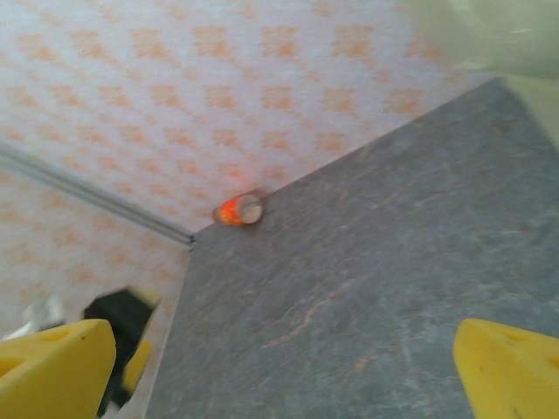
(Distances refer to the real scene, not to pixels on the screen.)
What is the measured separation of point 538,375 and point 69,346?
97mm

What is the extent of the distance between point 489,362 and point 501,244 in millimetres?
316

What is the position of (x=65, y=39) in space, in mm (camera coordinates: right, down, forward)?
(-318, -244, 493)

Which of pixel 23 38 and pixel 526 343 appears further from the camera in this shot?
pixel 23 38

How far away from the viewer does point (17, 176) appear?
2.502 feet

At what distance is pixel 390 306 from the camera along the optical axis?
1.326ft

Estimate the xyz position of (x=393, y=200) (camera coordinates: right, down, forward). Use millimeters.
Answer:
(154, -9, 475)

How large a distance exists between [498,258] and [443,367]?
12.1cm

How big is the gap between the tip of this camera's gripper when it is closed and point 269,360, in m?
0.463

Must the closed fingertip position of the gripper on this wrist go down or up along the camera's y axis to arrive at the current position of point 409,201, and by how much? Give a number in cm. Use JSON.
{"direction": "up", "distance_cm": 4.2}

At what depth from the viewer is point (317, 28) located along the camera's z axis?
0.426 meters

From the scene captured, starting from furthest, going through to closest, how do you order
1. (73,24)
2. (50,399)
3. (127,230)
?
(127,230) > (73,24) > (50,399)

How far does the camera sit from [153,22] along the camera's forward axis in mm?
451

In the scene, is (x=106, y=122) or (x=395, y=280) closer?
(x=395, y=280)

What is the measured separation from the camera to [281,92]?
1.700ft

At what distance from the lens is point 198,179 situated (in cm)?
75.2

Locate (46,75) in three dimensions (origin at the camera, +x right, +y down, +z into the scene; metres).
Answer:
(-0.389, -0.216, 0.556)

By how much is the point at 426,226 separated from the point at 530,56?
1.009 ft

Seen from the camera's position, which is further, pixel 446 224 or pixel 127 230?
pixel 127 230

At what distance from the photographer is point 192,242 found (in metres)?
0.985

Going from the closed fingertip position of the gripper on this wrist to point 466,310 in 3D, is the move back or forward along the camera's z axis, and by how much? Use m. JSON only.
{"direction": "forward", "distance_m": 0.247}

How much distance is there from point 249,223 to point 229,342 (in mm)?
247

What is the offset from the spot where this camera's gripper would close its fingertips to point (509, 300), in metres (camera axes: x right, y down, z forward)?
(0.211, 0.053, 0.223)

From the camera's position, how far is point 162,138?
0.651 metres

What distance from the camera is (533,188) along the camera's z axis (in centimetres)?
34.5

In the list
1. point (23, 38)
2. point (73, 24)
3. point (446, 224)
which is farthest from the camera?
point (23, 38)

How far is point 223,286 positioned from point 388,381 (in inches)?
16.37
